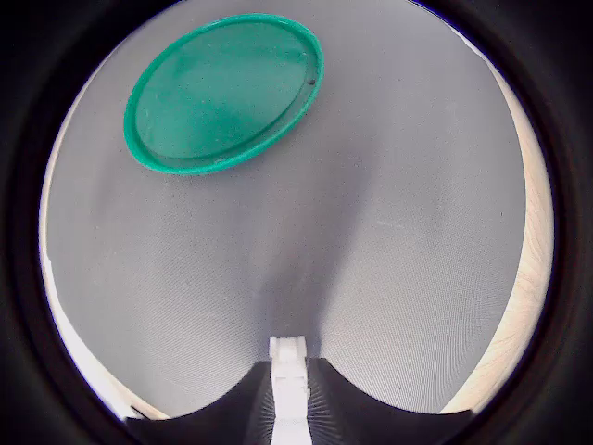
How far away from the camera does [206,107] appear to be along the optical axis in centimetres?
7.6

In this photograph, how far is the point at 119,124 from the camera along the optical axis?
7.7cm

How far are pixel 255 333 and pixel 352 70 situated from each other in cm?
10.2

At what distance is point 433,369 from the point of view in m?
0.085

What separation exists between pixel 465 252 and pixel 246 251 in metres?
0.083

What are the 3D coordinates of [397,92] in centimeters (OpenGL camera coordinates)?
(3.8, 5.3, -7.8)

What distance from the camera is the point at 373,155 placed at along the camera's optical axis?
80 millimetres

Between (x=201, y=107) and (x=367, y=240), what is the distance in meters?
0.073

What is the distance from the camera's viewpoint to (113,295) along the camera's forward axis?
0.082 m

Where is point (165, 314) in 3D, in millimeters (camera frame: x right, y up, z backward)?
(-51, -33, -82)

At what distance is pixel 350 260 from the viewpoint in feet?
0.268

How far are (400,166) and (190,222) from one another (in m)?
0.072

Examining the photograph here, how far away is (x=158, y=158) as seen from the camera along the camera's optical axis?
75 mm

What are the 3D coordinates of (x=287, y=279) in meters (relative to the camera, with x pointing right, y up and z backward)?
(-0.004, -0.015, -0.082)

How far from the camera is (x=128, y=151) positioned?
0.256 feet

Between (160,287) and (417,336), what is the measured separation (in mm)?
100

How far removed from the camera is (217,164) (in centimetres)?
7.4

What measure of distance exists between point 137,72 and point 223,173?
0.311 ft
